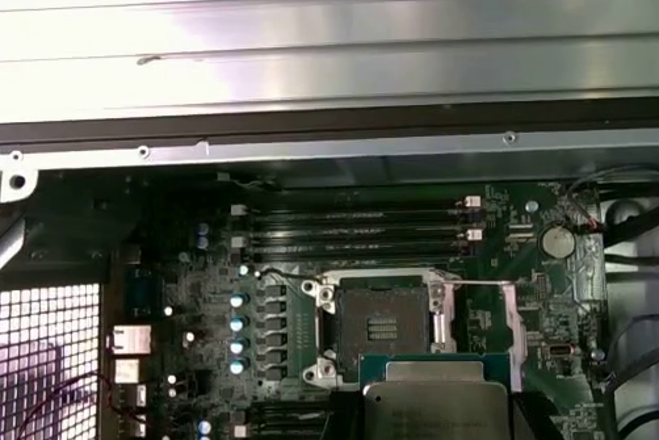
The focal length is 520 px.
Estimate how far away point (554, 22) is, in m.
0.375
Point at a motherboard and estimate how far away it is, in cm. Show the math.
Position in the image: (264, 290)
Edge pixels: (132, 325), (606, 310)
Apparent span = √((606 − 132)² + (325 − 310)²) = 474 px
True span ≈ 29.1 cm
Depth = focal length × true span ÷ apparent span = 520 × 29.1 ÷ 474 = 31.9 cm
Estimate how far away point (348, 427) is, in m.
0.132
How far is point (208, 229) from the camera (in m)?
0.335
